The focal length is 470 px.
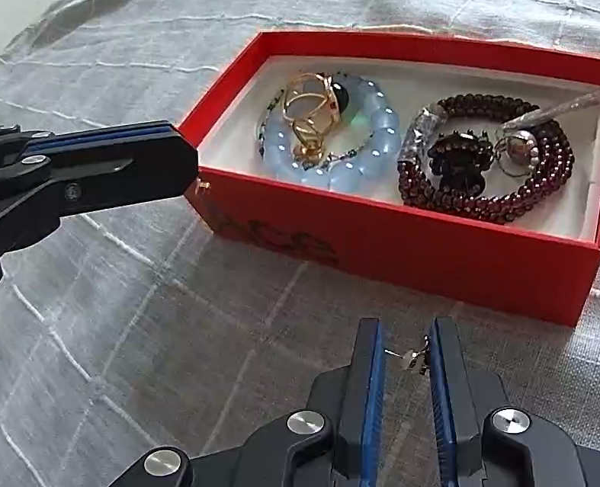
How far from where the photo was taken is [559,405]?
13.9 cm

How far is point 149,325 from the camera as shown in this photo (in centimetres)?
22.4

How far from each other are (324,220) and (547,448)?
11.5cm

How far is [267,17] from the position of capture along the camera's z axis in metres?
0.351

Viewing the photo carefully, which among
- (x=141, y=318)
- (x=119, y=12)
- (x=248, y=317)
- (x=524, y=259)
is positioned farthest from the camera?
(x=119, y=12)

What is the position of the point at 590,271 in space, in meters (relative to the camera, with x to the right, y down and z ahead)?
(0.082, 0.009, 0.117)

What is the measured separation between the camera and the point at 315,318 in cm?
19.3

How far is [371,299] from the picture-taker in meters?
0.188

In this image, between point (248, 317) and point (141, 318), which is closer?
point (248, 317)

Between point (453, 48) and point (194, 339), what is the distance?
0.566ft

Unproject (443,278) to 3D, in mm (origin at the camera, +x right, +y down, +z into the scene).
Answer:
(51, 13, 162)

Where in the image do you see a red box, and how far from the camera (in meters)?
(468,267), 0.148 meters

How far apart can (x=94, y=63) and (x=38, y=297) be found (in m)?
0.276

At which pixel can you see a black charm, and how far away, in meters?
(460, 155), 0.155 meters

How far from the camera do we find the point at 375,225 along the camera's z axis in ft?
0.502

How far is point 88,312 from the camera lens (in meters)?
0.245

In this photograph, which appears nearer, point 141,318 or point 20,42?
point 141,318

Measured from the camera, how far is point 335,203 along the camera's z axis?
0.502 ft

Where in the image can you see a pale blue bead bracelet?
(383, 132)

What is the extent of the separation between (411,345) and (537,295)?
0.170ft

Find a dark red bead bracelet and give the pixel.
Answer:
(550,155)
